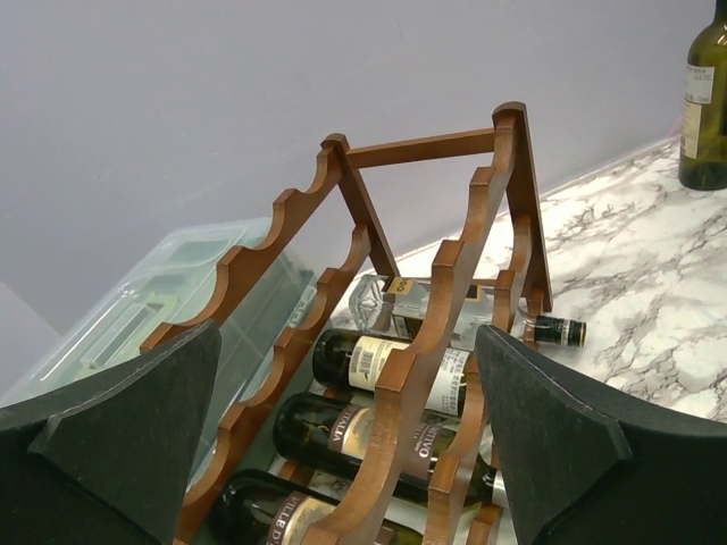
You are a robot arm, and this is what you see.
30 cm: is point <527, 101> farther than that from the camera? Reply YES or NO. YES
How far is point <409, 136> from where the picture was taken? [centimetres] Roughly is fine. approximately 67 cm
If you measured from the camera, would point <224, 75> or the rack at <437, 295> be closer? the rack at <437, 295>
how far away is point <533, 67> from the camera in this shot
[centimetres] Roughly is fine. approximately 65 cm
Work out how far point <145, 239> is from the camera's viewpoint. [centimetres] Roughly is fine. approximately 66 cm
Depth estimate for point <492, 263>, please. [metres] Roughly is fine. approximately 0.67 m
